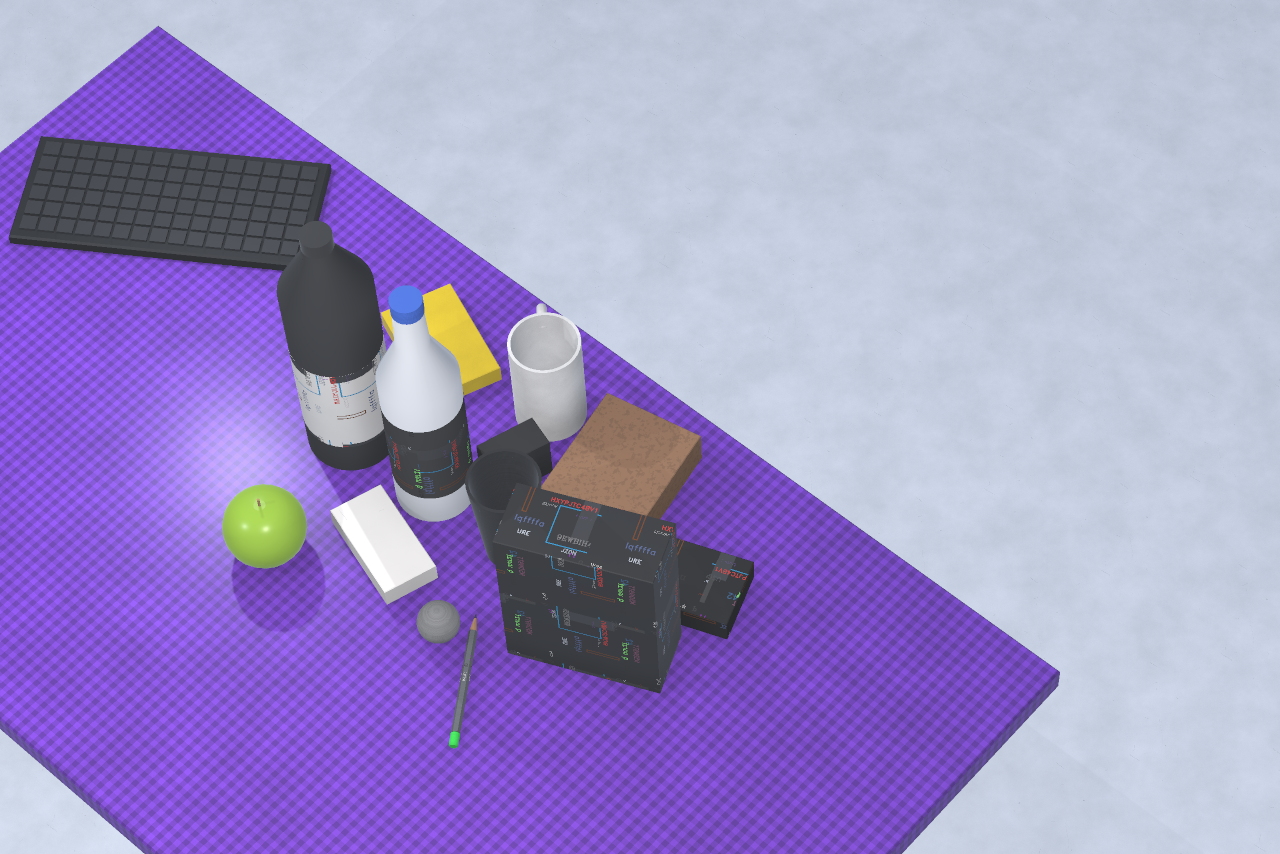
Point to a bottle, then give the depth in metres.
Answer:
[334, 349], 2.930 metres

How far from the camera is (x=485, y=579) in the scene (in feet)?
9.913

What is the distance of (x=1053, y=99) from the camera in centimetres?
408.9

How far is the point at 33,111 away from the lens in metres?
4.137

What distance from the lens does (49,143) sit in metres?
3.308

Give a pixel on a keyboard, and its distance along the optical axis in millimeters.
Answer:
[168, 203], 3260 millimeters

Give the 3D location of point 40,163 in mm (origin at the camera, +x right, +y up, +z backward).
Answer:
(-604, 266, -3294)

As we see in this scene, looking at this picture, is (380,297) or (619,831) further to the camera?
(380,297)

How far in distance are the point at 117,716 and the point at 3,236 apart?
0.572m

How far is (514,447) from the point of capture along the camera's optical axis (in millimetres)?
3040

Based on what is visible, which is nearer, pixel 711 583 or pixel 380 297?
pixel 711 583

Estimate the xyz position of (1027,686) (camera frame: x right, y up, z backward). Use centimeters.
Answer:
(34.8, -23.3, -293.8)

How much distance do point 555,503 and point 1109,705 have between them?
1002 mm

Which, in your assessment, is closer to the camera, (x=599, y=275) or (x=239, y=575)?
(x=239, y=575)

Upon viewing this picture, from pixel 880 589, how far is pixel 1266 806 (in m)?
0.747

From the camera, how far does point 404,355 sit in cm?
287.5

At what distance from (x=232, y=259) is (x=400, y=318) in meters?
0.445

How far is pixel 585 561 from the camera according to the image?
9.192ft

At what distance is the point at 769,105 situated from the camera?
4.100m
